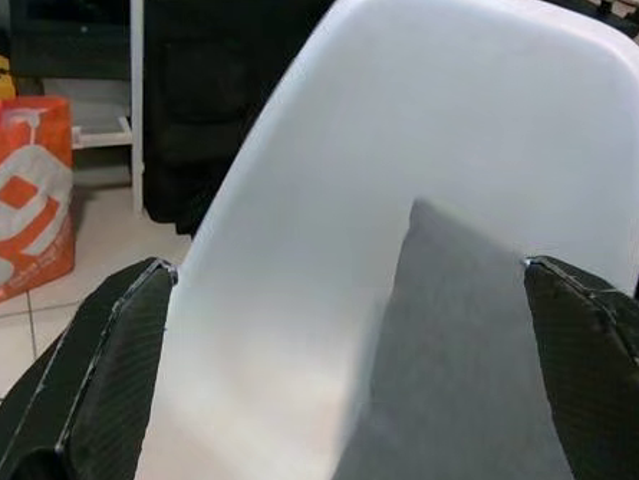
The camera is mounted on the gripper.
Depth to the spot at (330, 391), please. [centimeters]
55.2

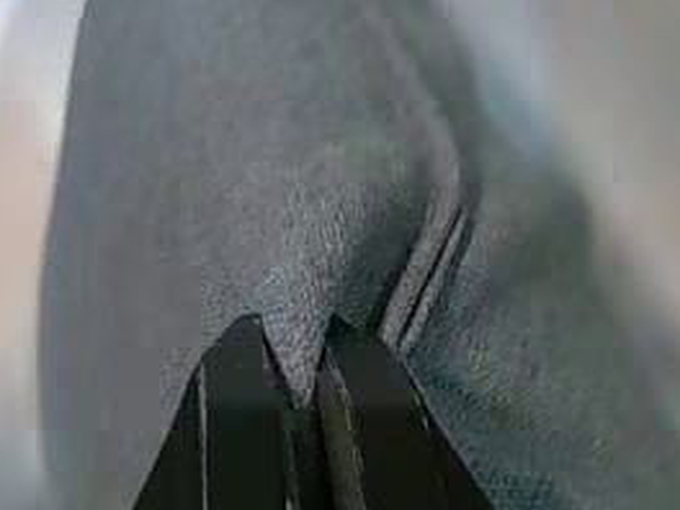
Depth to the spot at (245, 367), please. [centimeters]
9.5

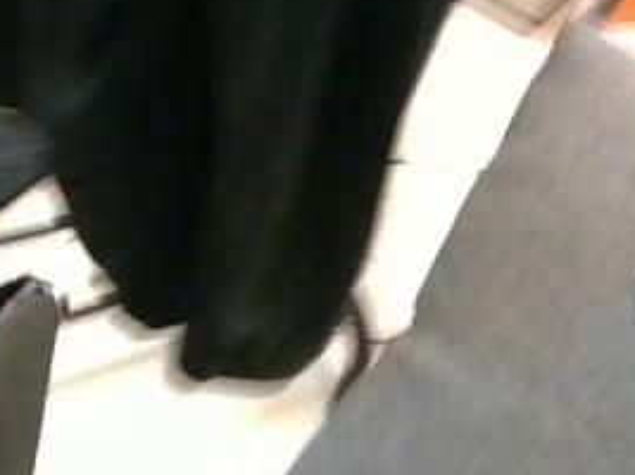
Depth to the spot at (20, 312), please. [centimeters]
9.8

